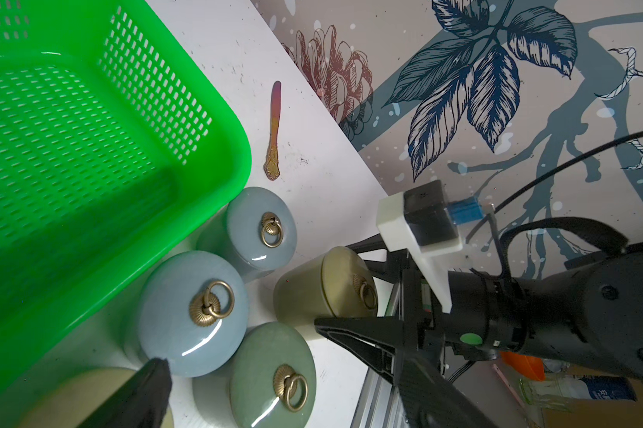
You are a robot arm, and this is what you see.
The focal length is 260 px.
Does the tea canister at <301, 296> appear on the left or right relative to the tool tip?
Right.
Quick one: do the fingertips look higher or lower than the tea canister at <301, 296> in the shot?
Lower.
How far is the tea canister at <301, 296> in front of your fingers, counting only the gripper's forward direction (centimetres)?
13.8 cm.
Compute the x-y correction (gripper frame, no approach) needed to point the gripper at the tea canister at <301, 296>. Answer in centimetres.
1.4 cm right, then 9.4 cm down.
